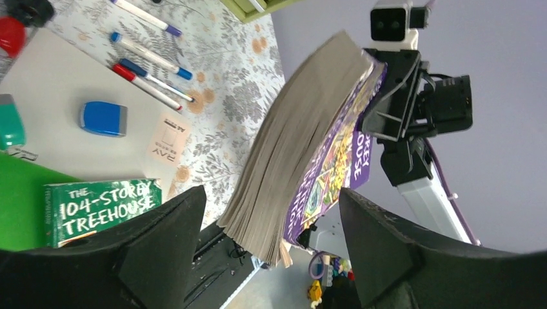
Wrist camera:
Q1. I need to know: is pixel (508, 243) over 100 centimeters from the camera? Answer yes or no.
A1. No.

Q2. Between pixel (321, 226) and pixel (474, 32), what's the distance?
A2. My estimate is 54.0 centimeters.

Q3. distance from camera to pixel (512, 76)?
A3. 59.0 centimeters from the camera.

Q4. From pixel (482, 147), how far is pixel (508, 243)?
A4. The distance is about 26.9 centimeters.

